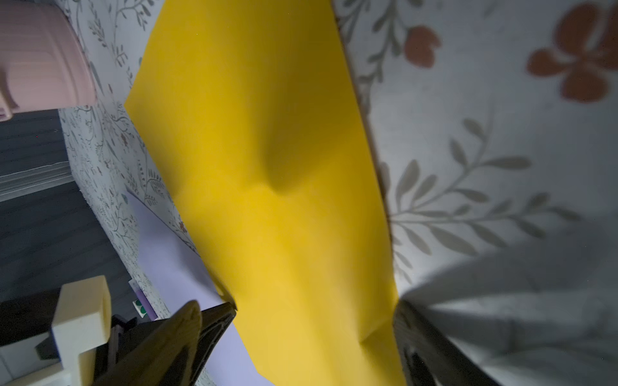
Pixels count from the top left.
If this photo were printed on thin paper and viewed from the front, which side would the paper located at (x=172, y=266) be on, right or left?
Left.
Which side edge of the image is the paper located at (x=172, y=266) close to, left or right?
Left.
